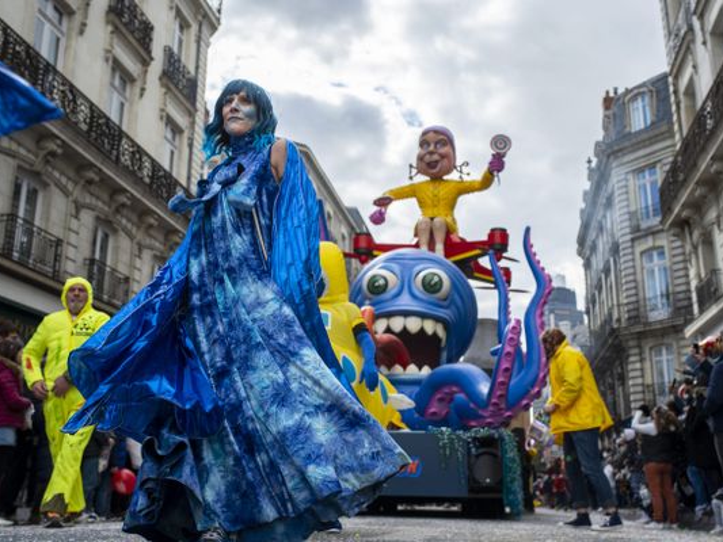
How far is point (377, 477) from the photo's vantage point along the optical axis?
2.55 metres

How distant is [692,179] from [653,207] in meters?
13.9

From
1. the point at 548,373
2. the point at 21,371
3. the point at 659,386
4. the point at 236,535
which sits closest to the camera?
the point at 236,535

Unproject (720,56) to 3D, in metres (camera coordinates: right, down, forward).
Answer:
(7.89, -4.72, 17.58)

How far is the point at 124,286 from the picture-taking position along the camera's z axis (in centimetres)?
1706

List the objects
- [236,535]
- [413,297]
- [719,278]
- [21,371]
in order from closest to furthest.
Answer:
[236,535], [21,371], [413,297], [719,278]

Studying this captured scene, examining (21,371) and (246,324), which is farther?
(21,371)

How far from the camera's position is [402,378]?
830 cm

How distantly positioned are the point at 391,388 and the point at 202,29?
58.6 feet

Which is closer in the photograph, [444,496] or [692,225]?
[444,496]

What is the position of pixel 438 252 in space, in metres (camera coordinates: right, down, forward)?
(0.96, -0.23, 9.99)

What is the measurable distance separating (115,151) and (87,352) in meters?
14.5

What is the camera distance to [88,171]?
1525 centimetres

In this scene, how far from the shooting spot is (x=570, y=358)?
6.38 metres

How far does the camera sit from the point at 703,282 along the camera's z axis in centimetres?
1886

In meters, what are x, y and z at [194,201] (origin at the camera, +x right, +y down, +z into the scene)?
(-0.64, -0.27, 3.13)

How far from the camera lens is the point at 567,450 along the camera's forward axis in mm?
6398

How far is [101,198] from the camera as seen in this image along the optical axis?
1624 centimetres

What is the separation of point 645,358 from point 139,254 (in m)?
20.0

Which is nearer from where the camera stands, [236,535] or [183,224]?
[236,535]

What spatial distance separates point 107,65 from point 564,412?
45.8 feet

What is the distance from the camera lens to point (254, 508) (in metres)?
2.51

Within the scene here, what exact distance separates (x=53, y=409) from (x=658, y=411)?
5.14 m
